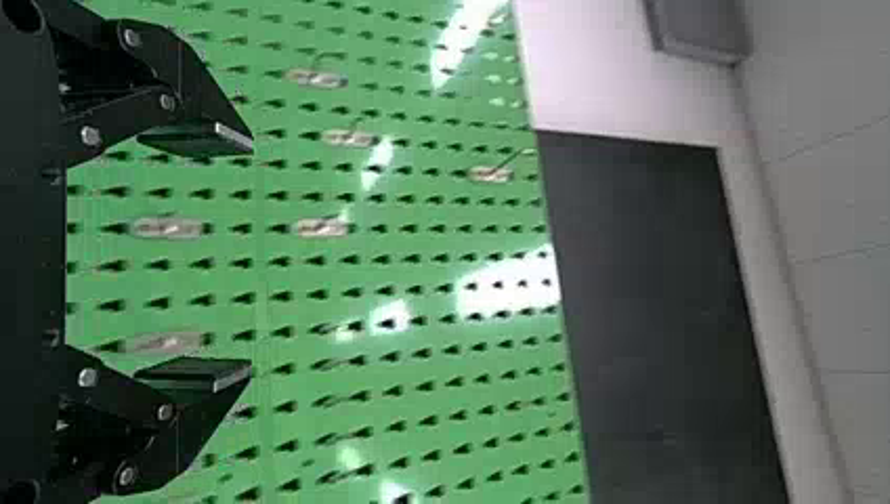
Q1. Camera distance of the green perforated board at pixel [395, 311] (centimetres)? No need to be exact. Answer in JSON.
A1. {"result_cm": 69}

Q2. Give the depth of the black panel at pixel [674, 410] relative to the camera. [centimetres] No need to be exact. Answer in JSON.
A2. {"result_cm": 94}

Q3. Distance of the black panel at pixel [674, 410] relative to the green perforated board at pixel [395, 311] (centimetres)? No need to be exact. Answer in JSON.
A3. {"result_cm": 65}

